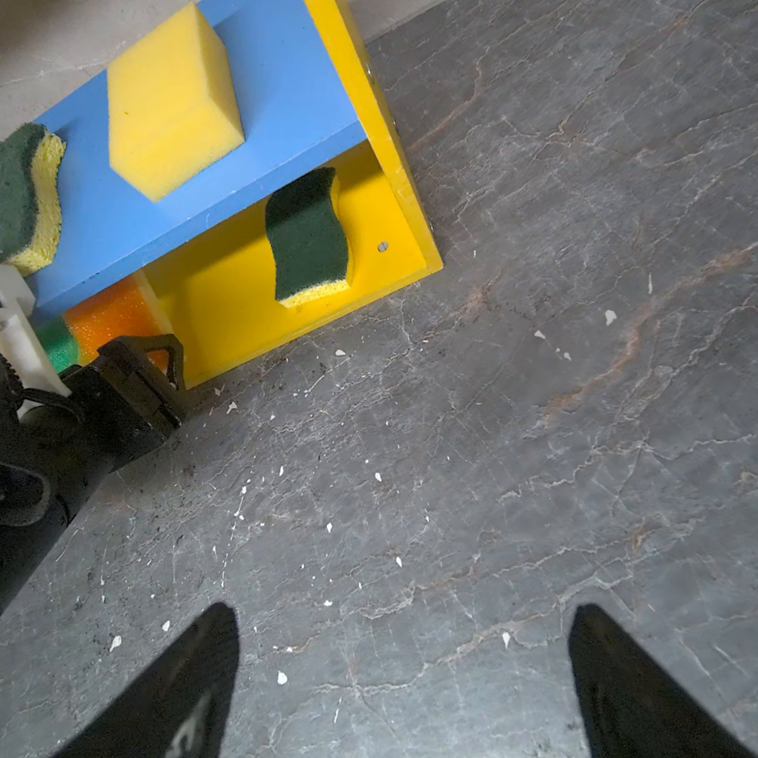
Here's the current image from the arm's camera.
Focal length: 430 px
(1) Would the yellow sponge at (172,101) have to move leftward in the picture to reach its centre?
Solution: no
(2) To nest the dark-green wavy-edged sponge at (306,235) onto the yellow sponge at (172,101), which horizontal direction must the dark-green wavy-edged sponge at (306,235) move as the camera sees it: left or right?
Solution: left
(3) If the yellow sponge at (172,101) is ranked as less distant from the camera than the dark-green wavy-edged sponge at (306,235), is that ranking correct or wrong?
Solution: correct
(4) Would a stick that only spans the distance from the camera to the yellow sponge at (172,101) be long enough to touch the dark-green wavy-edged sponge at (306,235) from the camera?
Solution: no
